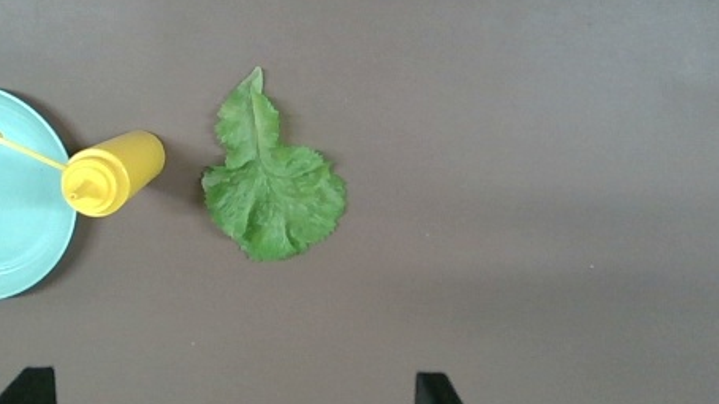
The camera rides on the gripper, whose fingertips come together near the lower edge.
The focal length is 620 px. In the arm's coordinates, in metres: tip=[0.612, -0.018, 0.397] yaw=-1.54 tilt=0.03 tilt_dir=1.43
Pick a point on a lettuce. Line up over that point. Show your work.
Lettuce: at (274, 182)
Going straight down, the gripper lands at: (277, 181)
Offset right in the image ≈ -0.003 m
Offset up in the image ≈ -0.001 m
Image right, in the arm's axes = (cos(yaw), sin(yaw)) = (cos(-1.54), sin(-1.54)) = (0.031, -1.000)
Image up, in the arm's axes = (-sin(yaw), cos(yaw)) = (1.000, 0.031)
Move = offset right × image right + offset up × image up = -0.003 × (0.031, -1.000) + (-0.001) × (1.000, 0.031) = (-0.001, 0.003) m
Target = tip + move = (0.612, -0.018) + (-0.001, 0.003) = (0.611, -0.015) m
Length of the move = √((-0.001)² + 0.003²) = 0.003 m
Lined up already (within 0.02 m)? 0.003 < 0.02, so yes
